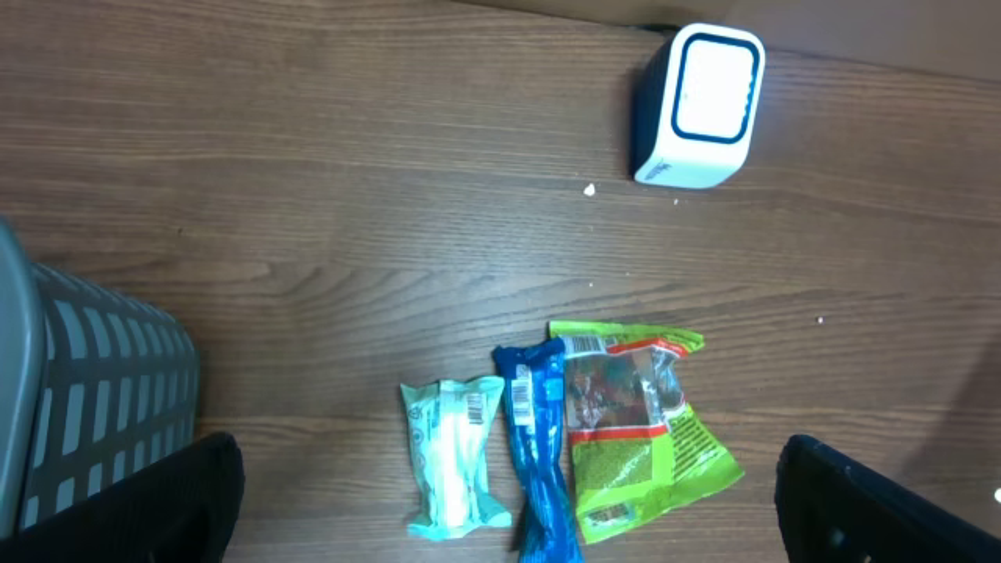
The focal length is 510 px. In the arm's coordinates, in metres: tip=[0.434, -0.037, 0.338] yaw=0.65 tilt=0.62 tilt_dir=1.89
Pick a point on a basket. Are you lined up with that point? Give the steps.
Basket: pixel (94, 390)
Going straight down, the gripper lands at: (409, 371)
Error right in the image ≈ -0.141 m
Error up in the image ≈ 0.002 m
Image right, in the arm's axes = (cos(yaw), sin(yaw)) = (cos(0.65), sin(0.65)) = (0.796, 0.605)
Image up, in the arm's axes = (-sin(yaw), cos(yaw)) = (-0.605, 0.796)
Move = error right × image right + error up × image up = -0.141 × (0.796, 0.605) + 0.002 × (-0.605, 0.796) = (-0.113, -0.084) m
New position = tip + move = (0.434, -0.037) + (-0.113, -0.084) = (0.321, -0.121) m
Distance to move = √((-0.113)² + (-0.084)²) = 0.141 m
Lined up (within 0.02 m)? 0.141 ≥ 0.02, so no
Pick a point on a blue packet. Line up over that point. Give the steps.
Blue packet: pixel (537, 454)
Going straight down, the gripper lands at: (409, 371)
Error right in the image ≈ 0.102 m
Error up in the image ≈ -0.064 m
Image right, in the arm's axes = (cos(yaw), sin(yaw)) = (cos(0.65), sin(0.65)) = (0.796, 0.605)
Image up, in the arm's axes = (-sin(yaw), cos(yaw)) = (-0.605, 0.796)
Move = error right × image right + error up × image up = 0.102 × (0.796, 0.605) + (-0.064) × (-0.605, 0.796) = (0.120, 0.011) m
New position = tip + move = (0.434, -0.037) + (0.120, 0.011) = (0.554, -0.026) m
Distance to move = √(0.120² + 0.011²) = 0.121 m
Lined up before moving (within 0.02 m)? 0.121 ≥ 0.02, so no
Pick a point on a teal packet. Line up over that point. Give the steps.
Teal packet: pixel (454, 468)
Going straight down, the gripper lands at: (409, 371)
Error right in the image ≈ 0.035 m
Error up in the image ≈ -0.072 m
Image right, in the arm's axes = (cos(yaw), sin(yaw)) = (cos(0.65), sin(0.65)) = (0.796, 0.605)
Image up, in the arm's axes = (-sin(yaw), cos(yaw)) = (-0.605, 0.796)
Move = error right × image right + error up × image up = 0.035 × (0.796, 0.605) + (-0.072) × (-0.605, 0.796) = (0.071, -0.036) m
New position = tip + move = (0.434, -0.037) + (0.071, -0.036) = (0.505, -0.073) m
Distance to move = √(0.071² + (-0.036)²) = 0.080 m
Lined up before moving (within 0.02 m)? 0.080 ≥ 0.02, so no
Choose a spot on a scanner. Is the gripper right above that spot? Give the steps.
Scanner: pixel (706, 102)
Going straight down, the gripper lands at: (409, 371)
Error right in the image ≈ 0.235 m
Error up in the image ≈ 0.228 m
Image right, in the arm's axes = (cos(yaw), sin(yaw)) = (cos(0.65), sin(0.65)) = (0.796, 0.605)
Image up, in the arm's axes = (-sin(yaw), cos(yaw)) = (-0.605, 0.796)
Move = error right × image right + error up × image up = 0.235 × (0.796, 0.605) + 0.228 × (-0.605, 0.796) = (0.049, 0.324) m
New position = tip + move = (0.434, -0.037) + (0.049, 0.324) = (0.483, 0.287) m
Distance to move = √(0.049² + 0.324²) = 0.328 m
Lined up (within 0.02 m)? 0.328 ≥ 0.02, so no
